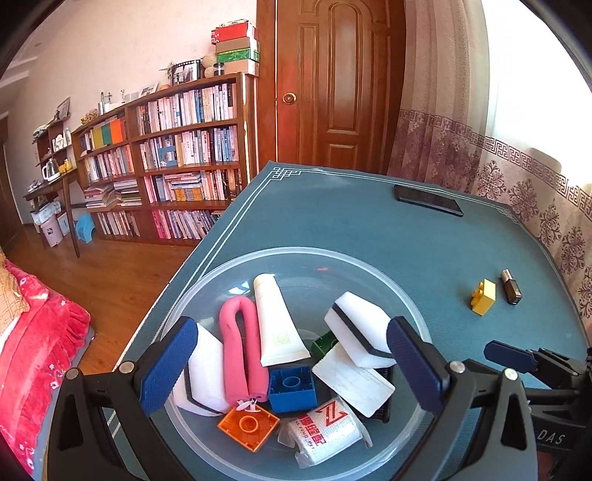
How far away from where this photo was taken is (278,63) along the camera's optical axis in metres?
0.930

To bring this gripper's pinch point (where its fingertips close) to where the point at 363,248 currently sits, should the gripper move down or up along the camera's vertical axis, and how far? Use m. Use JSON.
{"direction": "up", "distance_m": 0.040}

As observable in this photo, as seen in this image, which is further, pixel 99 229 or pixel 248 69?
pixel 99 229

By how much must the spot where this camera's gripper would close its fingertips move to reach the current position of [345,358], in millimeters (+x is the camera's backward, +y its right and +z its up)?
(-9, 36, -37)

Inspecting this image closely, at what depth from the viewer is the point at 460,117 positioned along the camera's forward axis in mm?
529

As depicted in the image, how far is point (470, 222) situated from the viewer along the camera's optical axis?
373 millimetres

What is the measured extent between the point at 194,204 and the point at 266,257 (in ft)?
4.238

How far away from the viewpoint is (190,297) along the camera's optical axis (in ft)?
0.626

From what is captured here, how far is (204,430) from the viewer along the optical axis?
112mm

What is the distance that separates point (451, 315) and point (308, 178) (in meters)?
0.405

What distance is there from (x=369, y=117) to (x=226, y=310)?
1.299 metres

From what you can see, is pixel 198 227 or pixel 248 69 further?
pixel 198 227

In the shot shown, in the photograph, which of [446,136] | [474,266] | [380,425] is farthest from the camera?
[446,136]

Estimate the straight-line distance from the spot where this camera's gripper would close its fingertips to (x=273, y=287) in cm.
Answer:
8.7

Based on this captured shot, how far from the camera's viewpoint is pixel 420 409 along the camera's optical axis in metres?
0.111

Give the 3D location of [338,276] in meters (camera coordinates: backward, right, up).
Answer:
(-0.233, 0.048, -0.025)

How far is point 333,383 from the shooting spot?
13.4 centimetres

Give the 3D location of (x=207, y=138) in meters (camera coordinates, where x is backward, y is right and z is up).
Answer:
(-1.115, -0.485, 0.650)

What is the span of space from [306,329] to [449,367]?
0.152 metres

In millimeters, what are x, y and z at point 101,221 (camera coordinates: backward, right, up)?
(-1512, -1730, 283)

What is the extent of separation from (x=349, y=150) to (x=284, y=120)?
41.3cm

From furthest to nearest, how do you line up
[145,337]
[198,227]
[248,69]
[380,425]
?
[198,227] > [248,69] > [145,337] > [380,425]

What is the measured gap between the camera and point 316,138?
1182 millimetres

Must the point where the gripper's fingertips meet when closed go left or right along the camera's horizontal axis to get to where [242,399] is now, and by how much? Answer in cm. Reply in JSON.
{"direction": "left", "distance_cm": 3.2}

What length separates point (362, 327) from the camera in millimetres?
136

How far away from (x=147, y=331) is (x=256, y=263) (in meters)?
0.145
